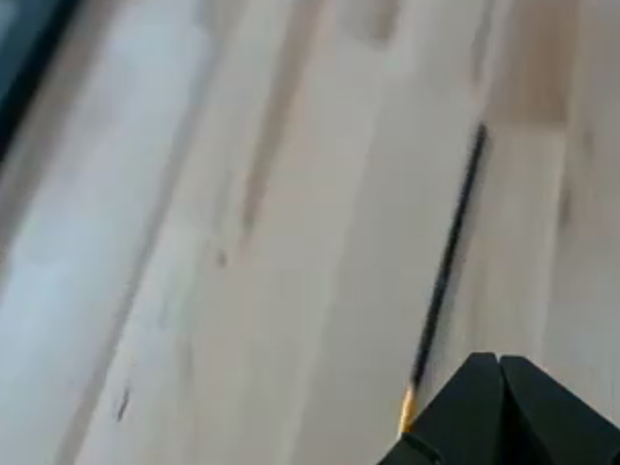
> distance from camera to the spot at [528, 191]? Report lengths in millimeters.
286 millimeters.
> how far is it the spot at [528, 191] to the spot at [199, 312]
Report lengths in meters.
0.155 meters.
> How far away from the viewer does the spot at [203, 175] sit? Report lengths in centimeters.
33.7 centimeters.
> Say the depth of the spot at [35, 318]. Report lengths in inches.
12.7 inches.
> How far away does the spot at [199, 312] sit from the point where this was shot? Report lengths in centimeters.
30.1 centimeters.
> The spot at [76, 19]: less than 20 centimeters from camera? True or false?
False.
